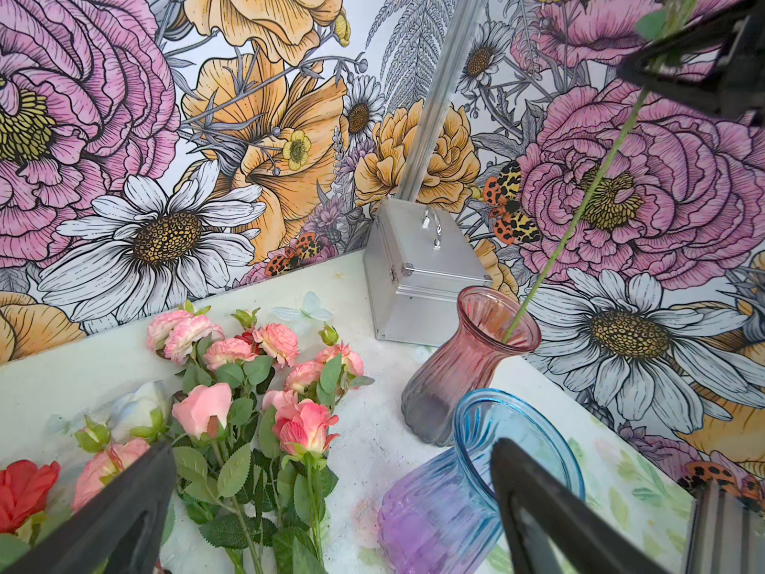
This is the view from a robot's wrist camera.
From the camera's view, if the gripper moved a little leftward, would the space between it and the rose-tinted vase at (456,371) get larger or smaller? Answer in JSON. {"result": "larger"}
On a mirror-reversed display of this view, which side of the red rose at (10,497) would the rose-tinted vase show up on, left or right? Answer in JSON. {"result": "left"}
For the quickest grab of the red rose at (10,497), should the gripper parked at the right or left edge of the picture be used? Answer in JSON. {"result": "left"}
